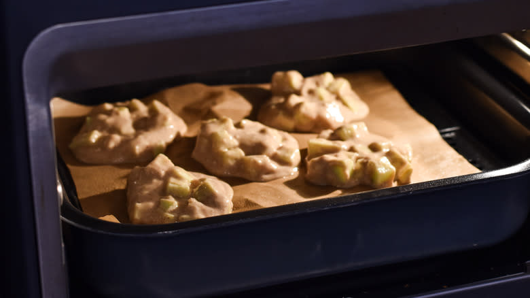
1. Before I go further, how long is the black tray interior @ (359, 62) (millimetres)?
398 millimetres.
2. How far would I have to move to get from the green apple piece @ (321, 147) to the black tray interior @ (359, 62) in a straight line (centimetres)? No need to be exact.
17 centimetres.
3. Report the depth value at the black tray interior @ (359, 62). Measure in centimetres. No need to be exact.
87 centimetres.
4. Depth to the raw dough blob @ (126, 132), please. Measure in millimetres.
758 millimetres.
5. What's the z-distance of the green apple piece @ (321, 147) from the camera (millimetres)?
729 millimetres.
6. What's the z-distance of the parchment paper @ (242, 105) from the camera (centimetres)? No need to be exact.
82 centimetres.
